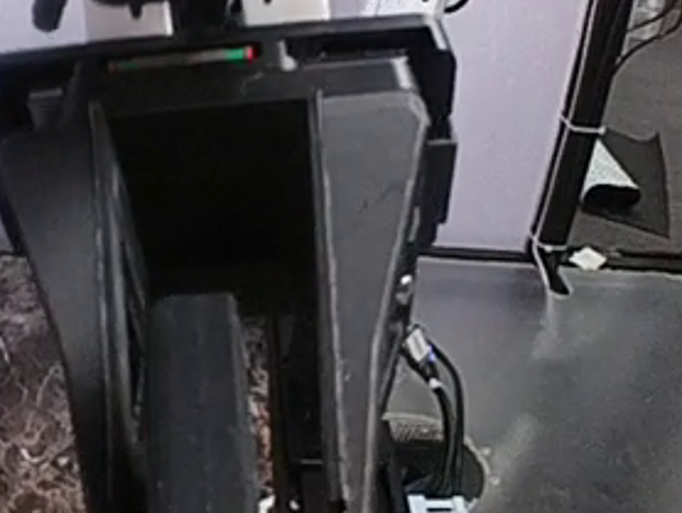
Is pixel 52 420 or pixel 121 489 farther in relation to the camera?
pixel 52 420

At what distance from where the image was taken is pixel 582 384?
0.694 meters

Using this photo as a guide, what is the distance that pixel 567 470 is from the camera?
0.599 m

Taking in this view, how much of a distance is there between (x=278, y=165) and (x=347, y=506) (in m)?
0.072

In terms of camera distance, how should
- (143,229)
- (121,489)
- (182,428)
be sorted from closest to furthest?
(182,428) < (121,489) < (143,229)

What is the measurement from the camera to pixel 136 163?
6.39 inches

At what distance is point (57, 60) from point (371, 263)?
0.079 m

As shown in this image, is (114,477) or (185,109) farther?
(185,109)

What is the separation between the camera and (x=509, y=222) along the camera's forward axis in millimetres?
854

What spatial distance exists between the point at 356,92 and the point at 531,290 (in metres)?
0.686

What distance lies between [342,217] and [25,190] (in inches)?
2.22

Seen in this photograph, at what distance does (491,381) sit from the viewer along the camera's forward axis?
0.679 m

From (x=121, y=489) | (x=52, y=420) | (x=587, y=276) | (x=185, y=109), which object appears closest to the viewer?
(x=121, y=489)

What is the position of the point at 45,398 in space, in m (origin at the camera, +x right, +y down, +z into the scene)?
(-0.207, 0.104, 0.569)

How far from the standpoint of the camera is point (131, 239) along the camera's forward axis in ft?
0.501

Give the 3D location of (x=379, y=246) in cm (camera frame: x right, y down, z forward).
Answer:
(0.6, -0.2, 14.2)

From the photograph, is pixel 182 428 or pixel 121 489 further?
pixel 121 489

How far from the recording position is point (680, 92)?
4.440m

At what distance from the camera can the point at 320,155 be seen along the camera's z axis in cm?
14.8

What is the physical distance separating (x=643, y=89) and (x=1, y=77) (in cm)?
465.4

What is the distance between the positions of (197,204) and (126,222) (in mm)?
30

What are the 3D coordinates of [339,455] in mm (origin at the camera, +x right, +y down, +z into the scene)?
(0, 31, 129)

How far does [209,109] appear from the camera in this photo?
154mm
